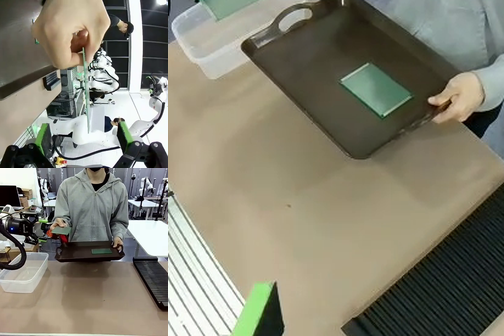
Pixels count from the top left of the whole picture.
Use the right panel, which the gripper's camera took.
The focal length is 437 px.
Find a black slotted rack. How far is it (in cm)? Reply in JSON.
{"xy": [463, 278], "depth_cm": 79.1}
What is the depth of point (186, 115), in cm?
97.3
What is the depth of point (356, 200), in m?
0.883
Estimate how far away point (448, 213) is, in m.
0.871
